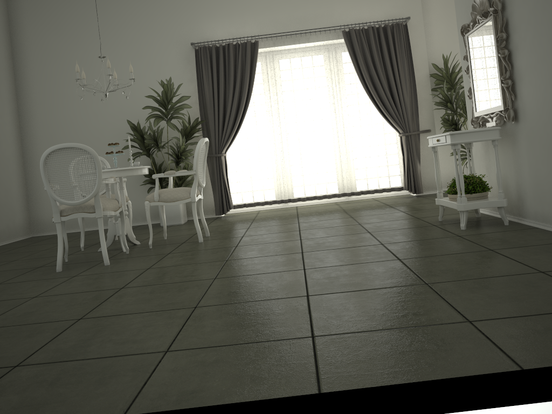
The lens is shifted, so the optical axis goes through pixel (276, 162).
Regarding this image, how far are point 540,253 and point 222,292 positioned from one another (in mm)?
1892

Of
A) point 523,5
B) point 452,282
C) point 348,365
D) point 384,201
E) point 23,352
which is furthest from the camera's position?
point 384,201

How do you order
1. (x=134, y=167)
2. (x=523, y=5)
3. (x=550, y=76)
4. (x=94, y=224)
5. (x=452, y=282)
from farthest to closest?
(x=94, y=224) > (x=134, y=167) > (x=523, y=5) > (x=550, y=76) > (x=452, y=282)

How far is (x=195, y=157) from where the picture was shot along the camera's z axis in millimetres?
4791

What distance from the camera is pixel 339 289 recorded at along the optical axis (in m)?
2.51

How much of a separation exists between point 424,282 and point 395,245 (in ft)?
3.52

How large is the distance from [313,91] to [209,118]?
5.37 feet

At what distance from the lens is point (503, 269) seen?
255 centimetres

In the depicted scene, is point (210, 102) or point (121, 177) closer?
point (121, 177)

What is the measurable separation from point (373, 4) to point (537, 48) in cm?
422

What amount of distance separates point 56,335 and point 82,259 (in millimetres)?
2397

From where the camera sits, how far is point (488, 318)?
1867 mm

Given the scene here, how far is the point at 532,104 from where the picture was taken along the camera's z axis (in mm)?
3552

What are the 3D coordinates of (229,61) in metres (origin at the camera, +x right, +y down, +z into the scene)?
(-0.70, -1.51, 7.15)

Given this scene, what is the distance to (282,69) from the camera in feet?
23.9

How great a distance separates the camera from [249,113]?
24.0 feet

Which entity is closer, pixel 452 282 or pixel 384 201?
pixel 452 282

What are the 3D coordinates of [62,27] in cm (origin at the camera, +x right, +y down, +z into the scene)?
(-334, -211, 744)

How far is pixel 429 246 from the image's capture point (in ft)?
11.0

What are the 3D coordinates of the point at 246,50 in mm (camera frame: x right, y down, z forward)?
(-438, -1664, 7095)

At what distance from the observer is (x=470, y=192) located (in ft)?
13.5

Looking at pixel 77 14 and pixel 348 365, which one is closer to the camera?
pixel 348 365

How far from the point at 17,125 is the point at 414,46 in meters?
6.24
